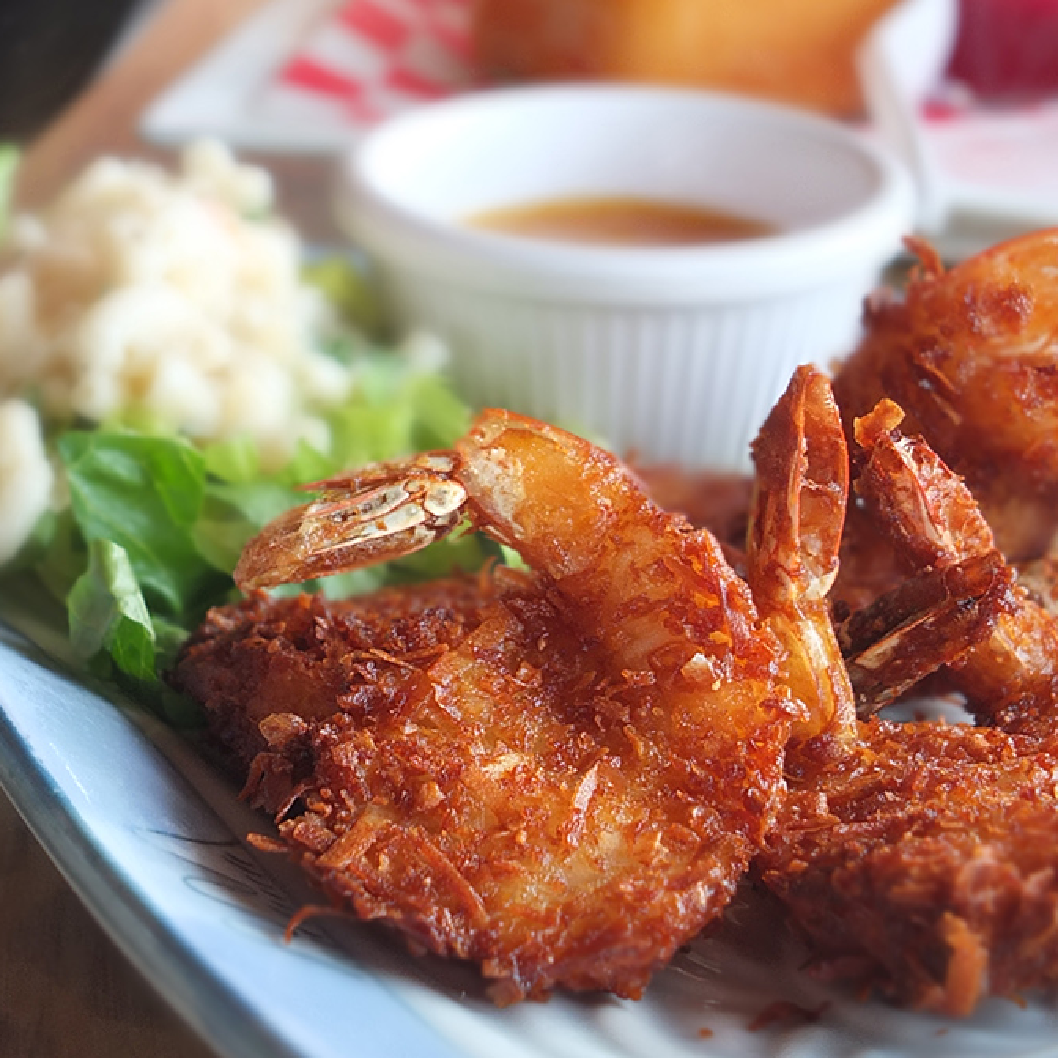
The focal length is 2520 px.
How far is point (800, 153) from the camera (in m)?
0.398
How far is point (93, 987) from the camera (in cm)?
26.4
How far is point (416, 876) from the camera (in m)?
0.251
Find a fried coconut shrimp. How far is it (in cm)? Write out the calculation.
Location: (507, 713)
Opposite edges: (252, 548), (743, 865)
Size in pixels = sqrt((743 - 252)**2 + (865 - 548)**2) = 584 px
Real size ~ 6.0 cm
Distance from the camera = focal length * real size / size in pixels = 2520 * 6.0 / 584 = 25.9 cm
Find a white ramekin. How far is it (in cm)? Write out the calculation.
Location: (628, 303)
Opposite edges: (340, 222), (874, 279)
Size in pixels = sqrt((874 - 340)**2 + (279 - 222)**2) = 537 px
Real size ~ 7.9 cm
Distance from the camera = focal length * real size / size in pixels = 2520 * 7.9 / 537 = 37.1 cm
